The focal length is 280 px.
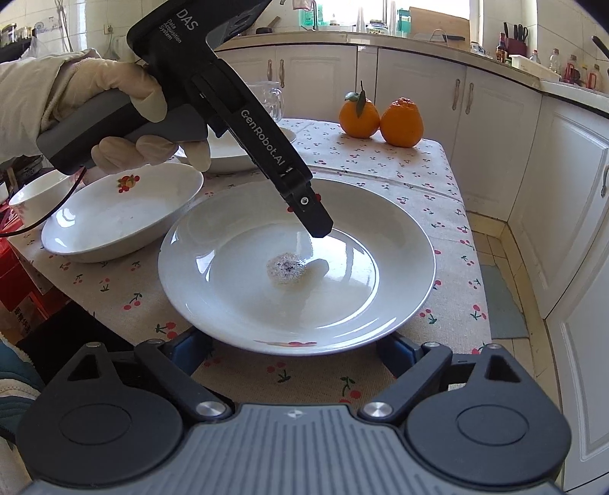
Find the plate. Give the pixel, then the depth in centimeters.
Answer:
(235, 160), 31.2 centimeters

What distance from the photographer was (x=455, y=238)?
0.797ft

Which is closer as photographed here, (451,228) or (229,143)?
(451,228)

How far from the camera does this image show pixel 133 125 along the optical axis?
148 mm

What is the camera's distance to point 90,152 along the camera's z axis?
5.79 inches

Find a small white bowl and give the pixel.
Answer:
(34,198)

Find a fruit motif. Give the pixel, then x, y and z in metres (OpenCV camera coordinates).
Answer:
[128,183], at (-0.208, -0.097, 0.302)

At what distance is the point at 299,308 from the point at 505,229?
144.0 cm

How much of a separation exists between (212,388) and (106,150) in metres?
0.160

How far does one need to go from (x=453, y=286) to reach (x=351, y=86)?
116.5cm

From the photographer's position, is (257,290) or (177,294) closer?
(177,294)

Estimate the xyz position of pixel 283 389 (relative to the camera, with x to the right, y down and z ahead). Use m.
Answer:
(-0.006, 0.065, 0.135)

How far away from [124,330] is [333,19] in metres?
1.865

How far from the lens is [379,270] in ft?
0.593

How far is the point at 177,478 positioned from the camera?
35 millimetres

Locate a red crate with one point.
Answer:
(19, 274)

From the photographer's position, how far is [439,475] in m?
0.034

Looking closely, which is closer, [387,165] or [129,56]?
[387,165]

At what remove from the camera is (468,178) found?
109.0 cm

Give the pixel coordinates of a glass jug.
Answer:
(272, 99)

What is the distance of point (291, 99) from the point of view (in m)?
1.180

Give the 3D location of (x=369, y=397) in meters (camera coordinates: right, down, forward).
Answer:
(0.038, 0.069, 0.130)
